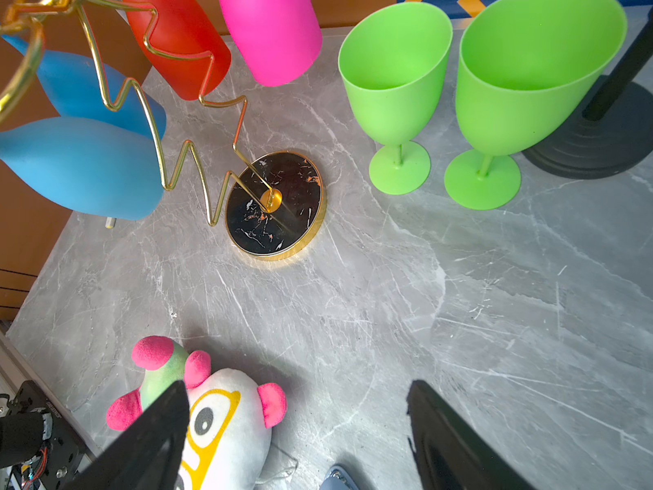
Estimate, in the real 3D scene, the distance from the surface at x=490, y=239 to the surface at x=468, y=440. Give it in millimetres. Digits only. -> 284
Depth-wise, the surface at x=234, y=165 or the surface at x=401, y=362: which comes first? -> surface at x=401, y=362
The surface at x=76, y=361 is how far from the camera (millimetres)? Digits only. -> 425
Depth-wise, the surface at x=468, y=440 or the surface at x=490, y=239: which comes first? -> surface at x=468, y=440
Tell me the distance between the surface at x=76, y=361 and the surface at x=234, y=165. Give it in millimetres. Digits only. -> 410
